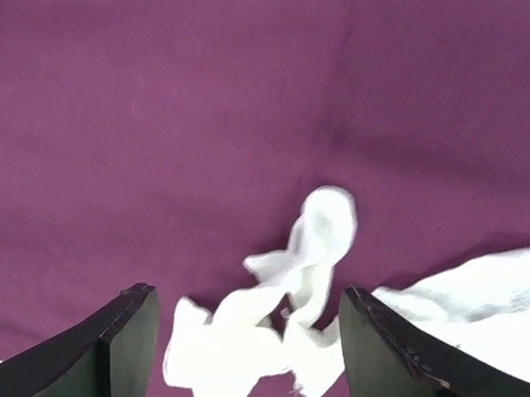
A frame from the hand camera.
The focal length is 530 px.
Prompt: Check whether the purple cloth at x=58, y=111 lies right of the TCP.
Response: no

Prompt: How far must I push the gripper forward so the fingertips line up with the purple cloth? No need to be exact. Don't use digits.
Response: twelve centimetres

